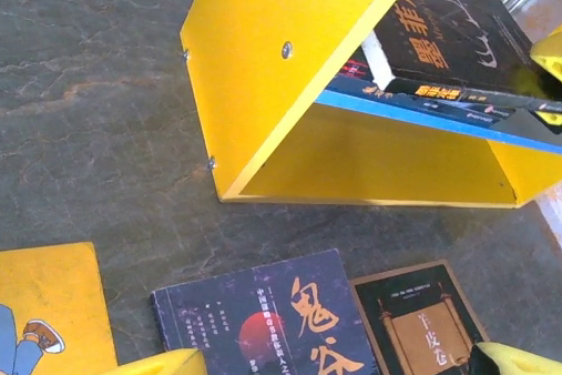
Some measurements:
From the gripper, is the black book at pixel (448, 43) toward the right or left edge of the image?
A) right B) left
A
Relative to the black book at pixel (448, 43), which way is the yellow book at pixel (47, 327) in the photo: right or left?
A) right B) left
B
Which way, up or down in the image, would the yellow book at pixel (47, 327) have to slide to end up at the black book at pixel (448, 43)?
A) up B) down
A
